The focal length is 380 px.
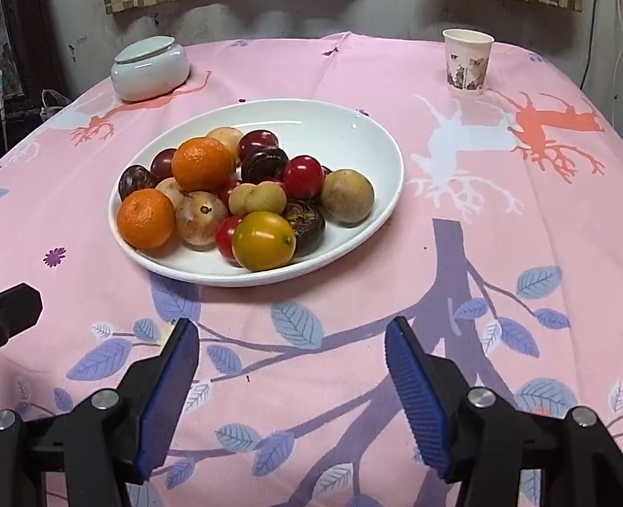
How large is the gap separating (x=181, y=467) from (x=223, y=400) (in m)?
0.048

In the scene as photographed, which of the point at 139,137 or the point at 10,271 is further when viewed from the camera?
the point at 139,137

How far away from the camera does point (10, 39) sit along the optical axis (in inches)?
37.07

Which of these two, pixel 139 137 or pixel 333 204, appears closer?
pixel 333 204

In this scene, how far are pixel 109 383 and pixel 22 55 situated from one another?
1.547 m

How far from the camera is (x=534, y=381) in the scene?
18.9 cm

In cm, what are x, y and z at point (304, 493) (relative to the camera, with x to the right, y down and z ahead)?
(-0.2, 12.3, 16.2)

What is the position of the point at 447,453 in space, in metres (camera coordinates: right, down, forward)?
(0.029, 0.042, 0.067)

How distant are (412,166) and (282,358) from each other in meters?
0.225

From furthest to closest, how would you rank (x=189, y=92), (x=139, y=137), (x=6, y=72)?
(x=6, y=72) > (x=189, y=92) > (x=139, y=137)

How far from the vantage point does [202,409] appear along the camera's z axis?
197 millimetres

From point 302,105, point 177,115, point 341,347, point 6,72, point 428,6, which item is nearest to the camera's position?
point 341,347

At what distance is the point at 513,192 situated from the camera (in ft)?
0.995

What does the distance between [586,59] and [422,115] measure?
964mm

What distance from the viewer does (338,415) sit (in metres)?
0.193

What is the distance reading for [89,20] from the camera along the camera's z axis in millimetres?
1088

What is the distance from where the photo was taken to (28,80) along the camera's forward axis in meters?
1.062

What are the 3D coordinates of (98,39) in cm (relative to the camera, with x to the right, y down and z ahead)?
(-85.9, -85.7, 114.7)

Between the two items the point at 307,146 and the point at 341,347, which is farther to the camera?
the point at 307,146

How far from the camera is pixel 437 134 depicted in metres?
0.382

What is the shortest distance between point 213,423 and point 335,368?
0.254 ft

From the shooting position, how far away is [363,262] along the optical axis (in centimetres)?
26.8

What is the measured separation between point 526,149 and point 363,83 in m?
0.249
